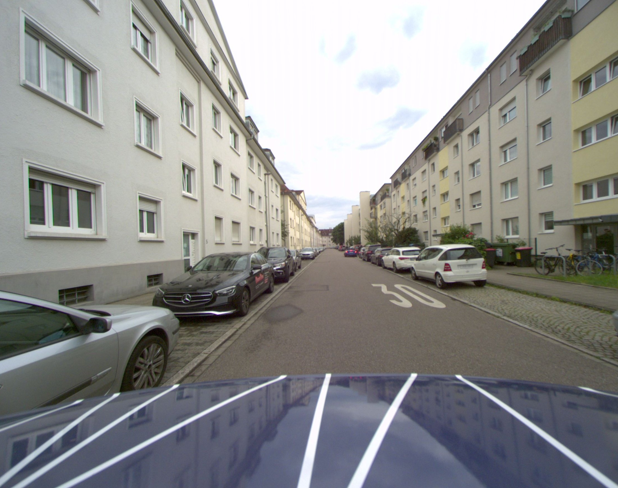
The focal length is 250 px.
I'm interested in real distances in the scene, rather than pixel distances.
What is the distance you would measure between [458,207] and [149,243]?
26.2m

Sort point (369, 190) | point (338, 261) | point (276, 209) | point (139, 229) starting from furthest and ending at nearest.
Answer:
point (369, 190)
point (276, 209)
point (338, 261)
point (139, 229)

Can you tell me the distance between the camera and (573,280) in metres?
7.74

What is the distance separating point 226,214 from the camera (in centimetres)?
1556

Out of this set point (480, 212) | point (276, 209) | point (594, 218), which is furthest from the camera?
point (276, 209)

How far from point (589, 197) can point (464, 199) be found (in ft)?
36.4

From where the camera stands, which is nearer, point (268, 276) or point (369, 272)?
point (268, 276)

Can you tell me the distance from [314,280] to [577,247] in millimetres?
14010

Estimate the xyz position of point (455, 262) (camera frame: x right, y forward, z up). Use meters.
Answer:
(5.22, 8.58, -0.66)

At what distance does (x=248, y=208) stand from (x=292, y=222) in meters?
23.9

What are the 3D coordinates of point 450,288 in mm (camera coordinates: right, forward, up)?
(5435, 9266, -1730)

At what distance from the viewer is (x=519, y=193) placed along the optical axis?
1613cm

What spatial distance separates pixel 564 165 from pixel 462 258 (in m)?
9.59

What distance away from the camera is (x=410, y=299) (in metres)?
7.70

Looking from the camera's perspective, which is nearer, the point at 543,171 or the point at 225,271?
the point at 225,271

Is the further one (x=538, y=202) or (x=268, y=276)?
(x=538, y=202)

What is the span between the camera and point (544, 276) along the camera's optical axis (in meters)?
9.40

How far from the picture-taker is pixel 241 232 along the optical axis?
715 inches

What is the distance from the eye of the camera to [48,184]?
6255 mm

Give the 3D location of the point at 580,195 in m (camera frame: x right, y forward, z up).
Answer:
(14.26, 12.21, 2.56)

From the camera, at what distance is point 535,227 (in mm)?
14820

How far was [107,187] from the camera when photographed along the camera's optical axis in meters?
7.57

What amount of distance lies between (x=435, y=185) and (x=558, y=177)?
55.5 ft
